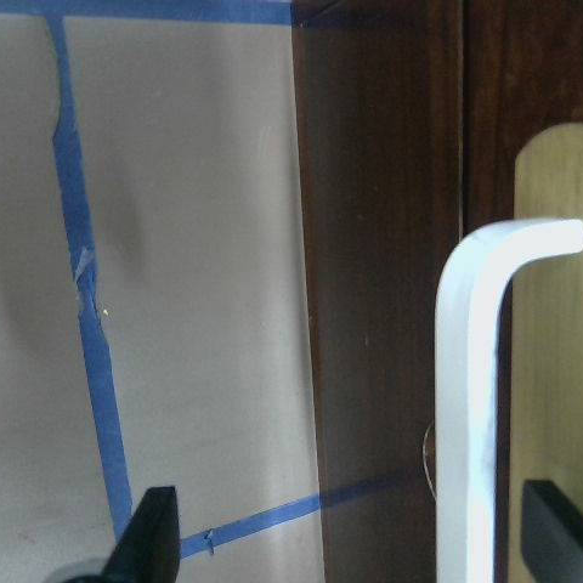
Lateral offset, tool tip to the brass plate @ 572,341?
right 0.050 m

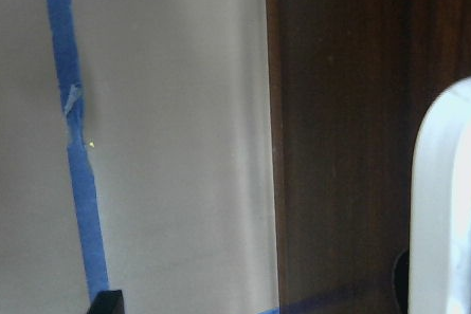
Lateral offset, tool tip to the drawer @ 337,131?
right 0.032 m

